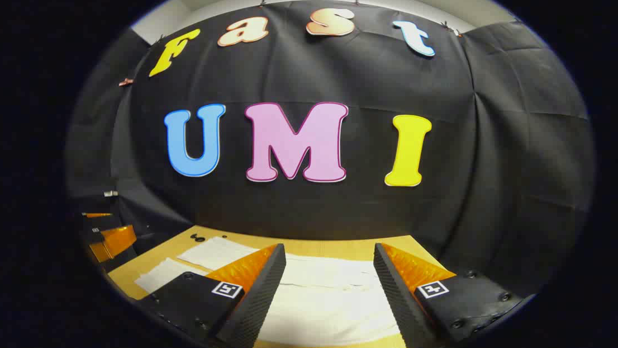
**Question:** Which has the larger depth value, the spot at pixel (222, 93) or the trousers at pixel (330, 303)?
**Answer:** The more distant is the spot at pixel (222, 93).

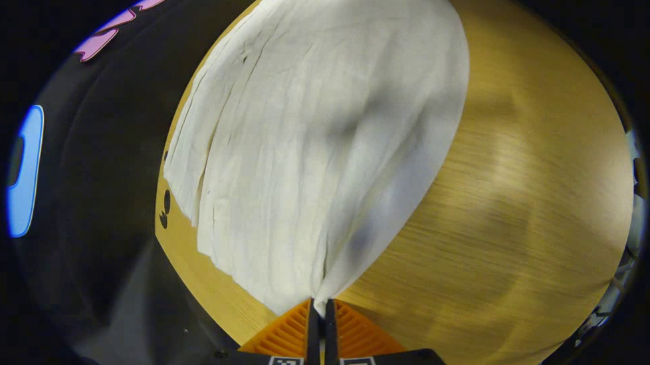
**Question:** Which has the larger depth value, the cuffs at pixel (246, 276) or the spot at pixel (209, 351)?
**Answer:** The more distant is the spot at pixel (209, 351).

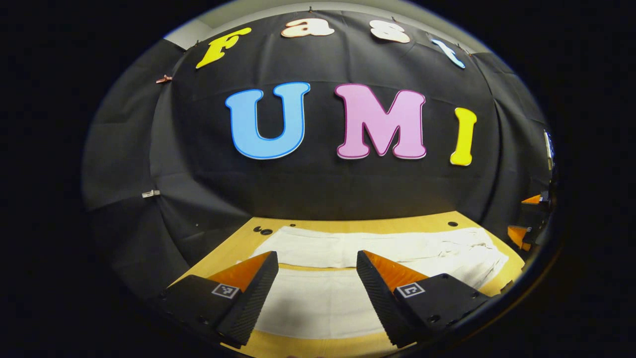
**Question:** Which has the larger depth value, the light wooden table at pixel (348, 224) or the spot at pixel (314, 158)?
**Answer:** The more distant is the light wooden table at pixel (348, 224).

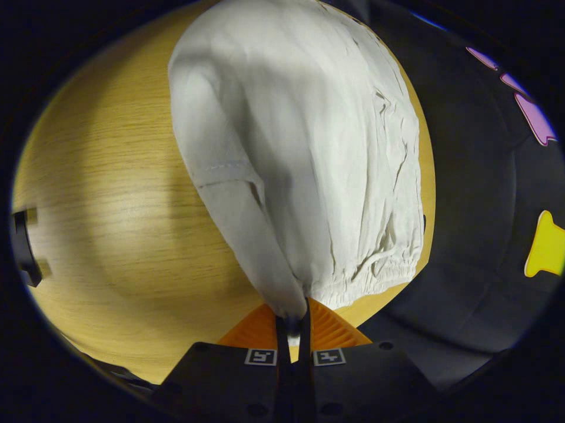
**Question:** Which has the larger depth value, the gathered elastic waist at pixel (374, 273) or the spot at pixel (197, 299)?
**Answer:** The more distant is the gathered elastic waist at pixel (374, 273).

